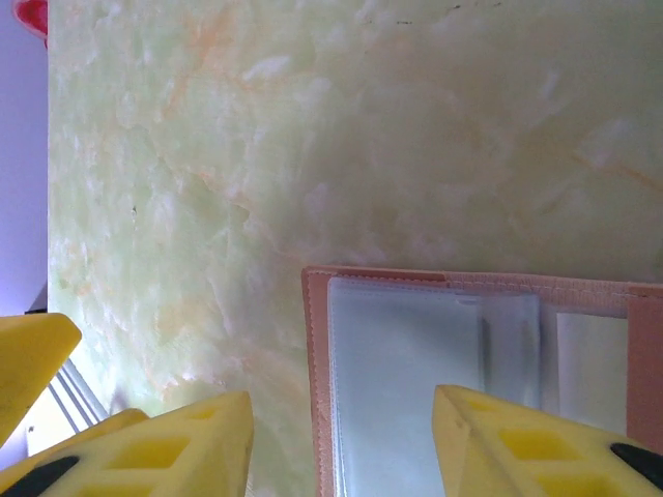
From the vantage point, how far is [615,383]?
9.6cm

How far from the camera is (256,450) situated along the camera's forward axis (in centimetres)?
19.5

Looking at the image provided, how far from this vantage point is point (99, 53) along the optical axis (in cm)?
27.6

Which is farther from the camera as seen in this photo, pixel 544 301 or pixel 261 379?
pixel 261 379

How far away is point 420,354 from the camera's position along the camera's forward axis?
12.7 centimetres

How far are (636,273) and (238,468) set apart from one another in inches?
3.88

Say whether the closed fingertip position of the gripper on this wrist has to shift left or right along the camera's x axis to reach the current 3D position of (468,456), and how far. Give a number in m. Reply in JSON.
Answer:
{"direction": "right", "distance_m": 0.022}

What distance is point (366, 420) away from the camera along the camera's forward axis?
0.469 ft

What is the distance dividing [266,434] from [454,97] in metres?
0.163

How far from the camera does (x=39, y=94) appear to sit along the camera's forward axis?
0.415m

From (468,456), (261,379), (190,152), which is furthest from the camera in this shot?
(190,152)

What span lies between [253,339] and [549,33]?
0.524 feet

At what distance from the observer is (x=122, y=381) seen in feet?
0.978

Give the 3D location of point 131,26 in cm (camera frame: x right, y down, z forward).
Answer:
(-12.4, -13.6, 24.3)

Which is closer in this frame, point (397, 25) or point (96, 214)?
point (397, 25)

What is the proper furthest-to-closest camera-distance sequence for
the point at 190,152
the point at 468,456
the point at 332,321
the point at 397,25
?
the point at 190,152 > the point at 332,321 > the point at 397,25 > the point at 468,456

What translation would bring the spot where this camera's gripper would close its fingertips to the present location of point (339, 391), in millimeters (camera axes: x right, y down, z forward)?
(0, 17, 57)

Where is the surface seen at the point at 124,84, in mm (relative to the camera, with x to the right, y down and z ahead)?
(-134, -105, 255)

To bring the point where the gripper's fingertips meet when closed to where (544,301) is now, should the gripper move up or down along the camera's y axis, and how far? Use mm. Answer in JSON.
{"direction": "up", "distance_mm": 23}

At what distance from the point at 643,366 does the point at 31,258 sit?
0.556m

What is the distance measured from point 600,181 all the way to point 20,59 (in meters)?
0.511

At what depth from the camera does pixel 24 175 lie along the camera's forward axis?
42.7cm

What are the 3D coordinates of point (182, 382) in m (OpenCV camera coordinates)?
(-0.090, 0.079, 0.238)

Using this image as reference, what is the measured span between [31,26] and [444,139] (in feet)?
1.531

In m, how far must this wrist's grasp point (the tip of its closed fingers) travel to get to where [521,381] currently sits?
0.052

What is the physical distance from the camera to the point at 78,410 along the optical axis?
1.238ft
